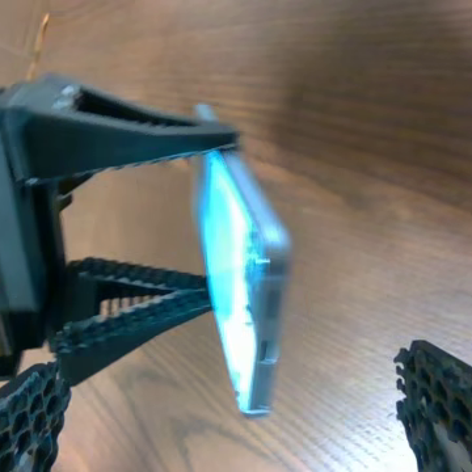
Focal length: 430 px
**Would a 10 mm advance of the TCP along its approach vector fall short of the phone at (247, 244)? Format: JSON**
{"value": true}

**how far is the phone off the gripper centerline, left or right? Answer in millimeters. No need to be exact. Format: JSON Positive means left.**
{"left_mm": -9}

**Determine the vertical component, in the gripper camera image, of the phone's offset from the gripper's pointing line. Answer in millimeters. No need to be exact. Format: JSON Count up as positive.**
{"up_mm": 19}

